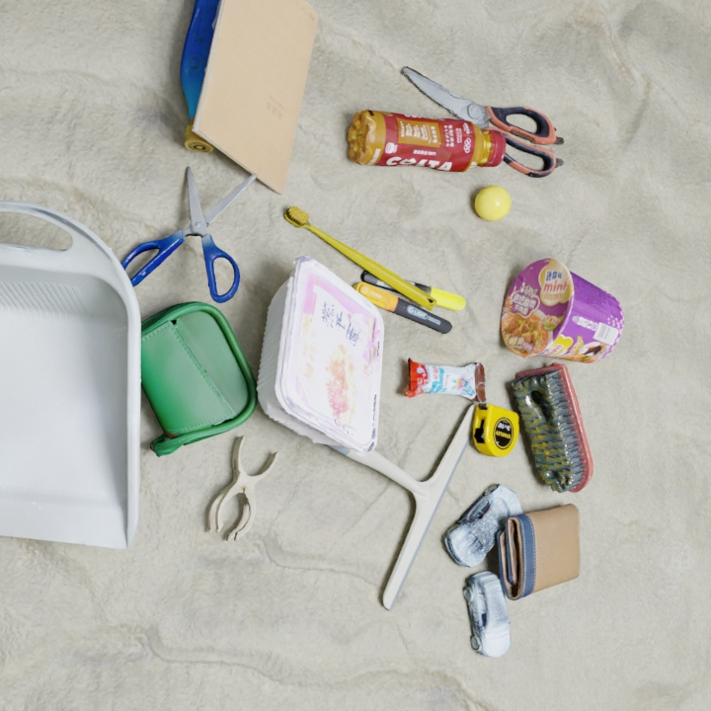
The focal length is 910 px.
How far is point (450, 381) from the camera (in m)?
0.97
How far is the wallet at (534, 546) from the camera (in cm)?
98.9
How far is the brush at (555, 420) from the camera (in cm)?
101.8
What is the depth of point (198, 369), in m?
0.83
